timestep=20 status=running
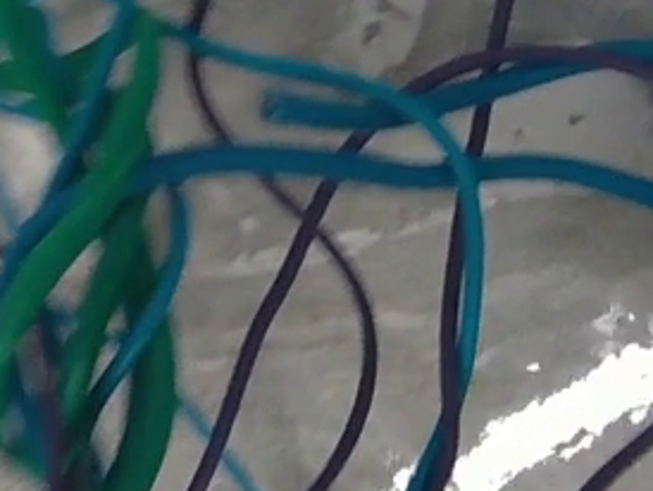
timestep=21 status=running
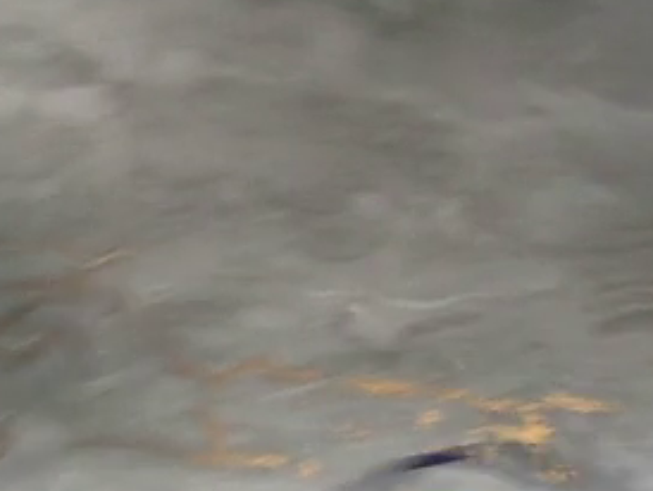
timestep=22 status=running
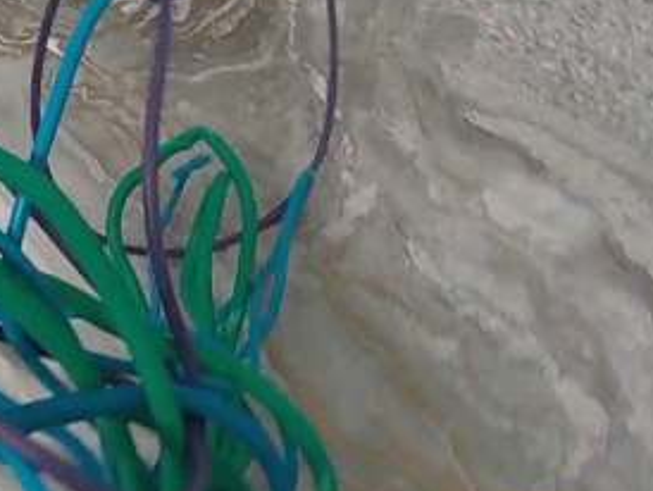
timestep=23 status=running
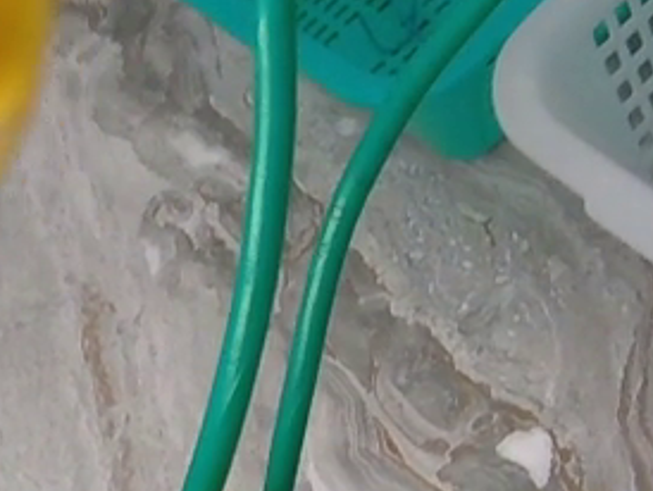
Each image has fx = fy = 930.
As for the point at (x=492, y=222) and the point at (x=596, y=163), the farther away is the point at (x=492, y=222).
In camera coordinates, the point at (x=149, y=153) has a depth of 49.5 centimeters.
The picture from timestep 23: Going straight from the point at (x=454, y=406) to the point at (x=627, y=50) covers 14.5 centimeters.
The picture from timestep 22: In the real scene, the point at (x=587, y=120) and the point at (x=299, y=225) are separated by 7.0 centimeters, point to point.
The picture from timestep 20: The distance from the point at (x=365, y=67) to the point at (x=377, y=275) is 2.9 centimeters.
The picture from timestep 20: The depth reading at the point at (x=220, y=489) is 15.6 centimeters.
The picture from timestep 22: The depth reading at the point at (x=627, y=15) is 23.1 centimeters.
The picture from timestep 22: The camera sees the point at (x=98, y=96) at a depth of 21.3 centimeters.
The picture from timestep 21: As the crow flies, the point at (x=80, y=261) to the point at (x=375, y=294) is 5.2 centimeters.
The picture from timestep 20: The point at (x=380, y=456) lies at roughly 14.5 centimeters from the camera.
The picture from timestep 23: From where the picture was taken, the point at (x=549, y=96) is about 31.1 centimeters away.
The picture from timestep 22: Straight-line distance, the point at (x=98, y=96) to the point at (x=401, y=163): 7.2 centimeters.
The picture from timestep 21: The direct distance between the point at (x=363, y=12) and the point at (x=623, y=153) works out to 3.9 centimeters.
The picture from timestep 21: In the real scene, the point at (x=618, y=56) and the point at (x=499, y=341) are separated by 4.2 centimeters, point to point.
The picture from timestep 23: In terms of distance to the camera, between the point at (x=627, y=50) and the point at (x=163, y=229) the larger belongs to the point at (x=163, y=229).
